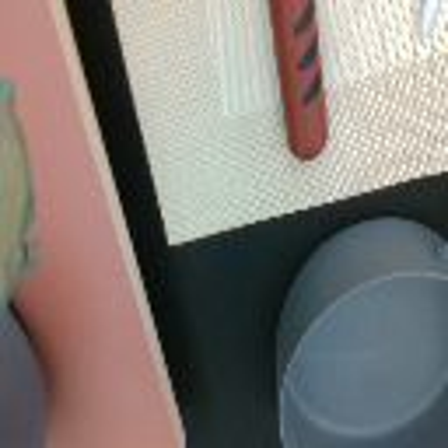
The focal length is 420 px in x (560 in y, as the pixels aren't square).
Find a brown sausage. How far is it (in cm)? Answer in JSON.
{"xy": [295, 26], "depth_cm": 18.2}
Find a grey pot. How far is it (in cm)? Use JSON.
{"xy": [362, 341], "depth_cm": 25.8}
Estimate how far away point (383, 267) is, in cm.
20.0
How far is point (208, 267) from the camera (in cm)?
24.0
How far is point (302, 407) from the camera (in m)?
0.269
